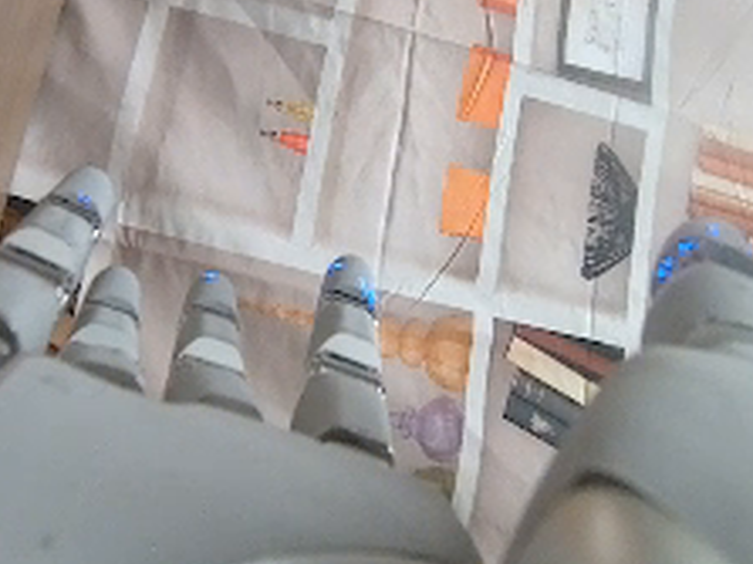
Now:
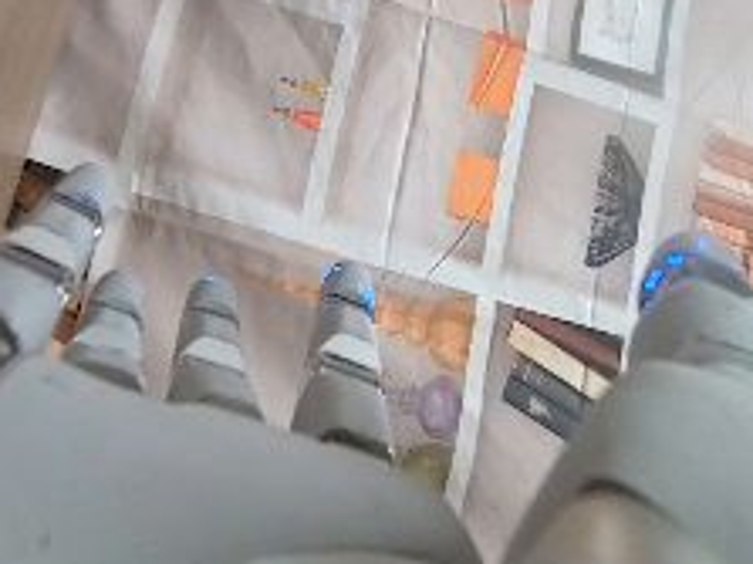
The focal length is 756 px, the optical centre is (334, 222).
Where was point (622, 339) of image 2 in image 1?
[623, 345]
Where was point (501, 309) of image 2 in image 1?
[499, 325]
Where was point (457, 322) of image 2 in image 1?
[454, 341]
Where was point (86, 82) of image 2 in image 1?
[67, 114]
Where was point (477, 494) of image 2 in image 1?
[481, 515]
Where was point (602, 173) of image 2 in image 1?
[595, 183]
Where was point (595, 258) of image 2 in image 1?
[592, 268]
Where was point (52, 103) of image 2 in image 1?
[33, 136]
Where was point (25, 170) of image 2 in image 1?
[8, 207]
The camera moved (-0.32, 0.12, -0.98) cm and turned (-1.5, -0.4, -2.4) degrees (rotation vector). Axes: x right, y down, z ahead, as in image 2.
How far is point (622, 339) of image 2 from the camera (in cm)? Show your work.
In image 1: (623, 345)
Lens distortion: small, but non-square pixels can throw off triangulation
Depth ~ 65.6 cm
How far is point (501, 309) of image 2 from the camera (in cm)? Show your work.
In image 1: (499, 325)
Lens distortion: small, but non-square pixels can throw off triangulation
Depth ~ 63.5 cm
